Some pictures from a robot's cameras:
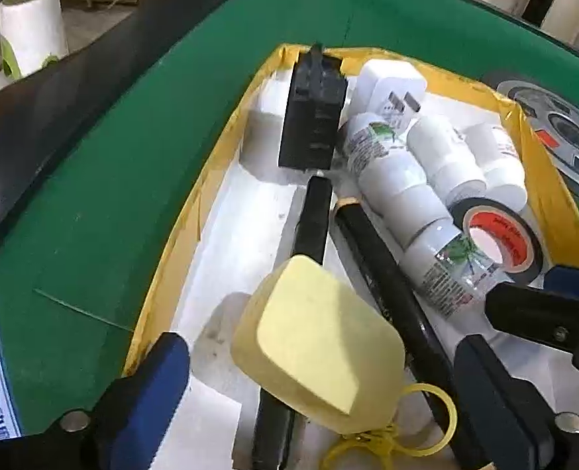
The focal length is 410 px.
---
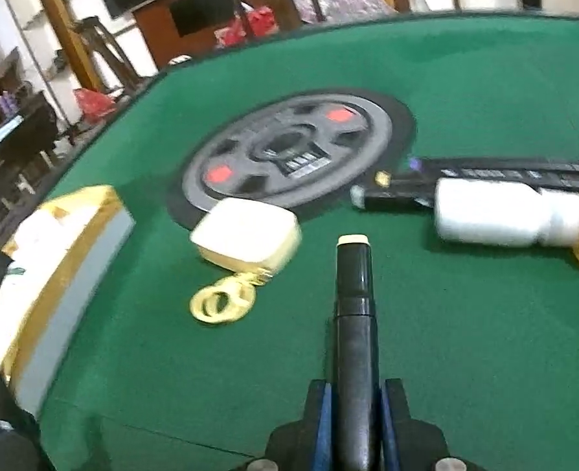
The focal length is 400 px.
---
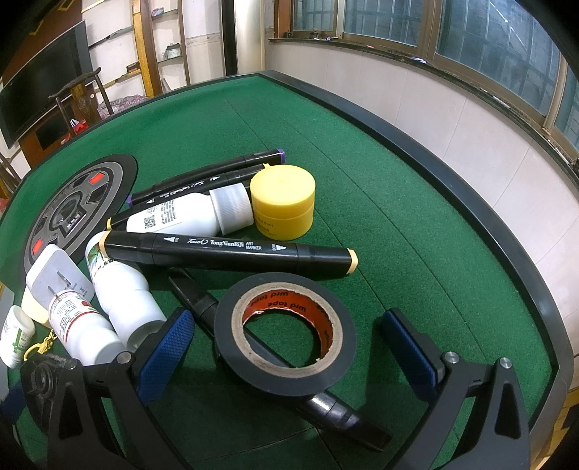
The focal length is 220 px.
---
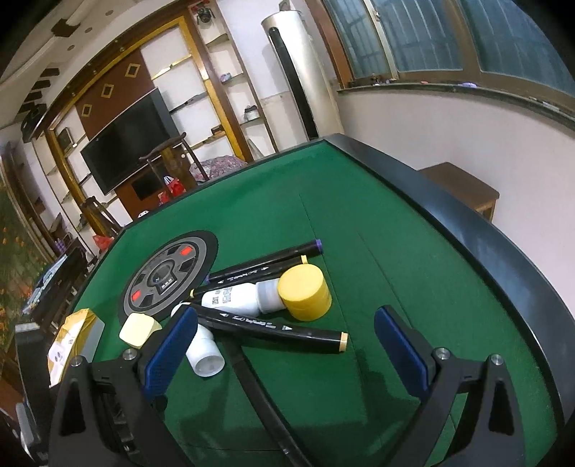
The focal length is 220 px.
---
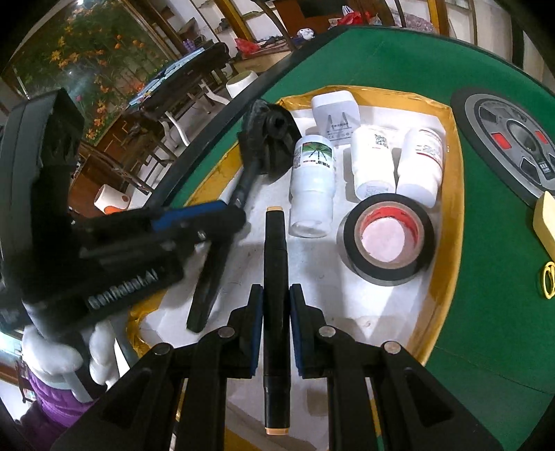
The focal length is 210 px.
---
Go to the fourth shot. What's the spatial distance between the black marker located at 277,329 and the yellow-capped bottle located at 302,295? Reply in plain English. Looks like 1.3 inches.
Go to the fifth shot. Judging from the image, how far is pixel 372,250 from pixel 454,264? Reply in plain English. About 2.4 inches apart.
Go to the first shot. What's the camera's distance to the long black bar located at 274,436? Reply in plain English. I'd estimate 4.8 inches.
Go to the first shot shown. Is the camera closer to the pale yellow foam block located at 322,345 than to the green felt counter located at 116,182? Yes.
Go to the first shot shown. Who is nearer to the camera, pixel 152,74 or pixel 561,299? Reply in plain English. Pixel 561,299 is in front.
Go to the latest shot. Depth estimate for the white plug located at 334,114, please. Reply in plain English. The camera is 6.0 inches from the white plug located at 334,114.
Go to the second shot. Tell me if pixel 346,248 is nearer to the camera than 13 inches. Yes.
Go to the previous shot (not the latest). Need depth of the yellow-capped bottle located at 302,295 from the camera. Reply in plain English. I'd estimate 6.6 inches.
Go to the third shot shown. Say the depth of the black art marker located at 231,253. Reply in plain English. Estimated at 4.2 inches.
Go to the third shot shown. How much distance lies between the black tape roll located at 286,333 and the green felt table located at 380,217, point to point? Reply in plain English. 4.3 inches or so.
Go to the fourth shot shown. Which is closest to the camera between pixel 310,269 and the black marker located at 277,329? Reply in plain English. The black marker located at 277,329 is nearer the lens.
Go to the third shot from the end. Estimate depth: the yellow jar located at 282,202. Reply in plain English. Approximately 4.7 inches.
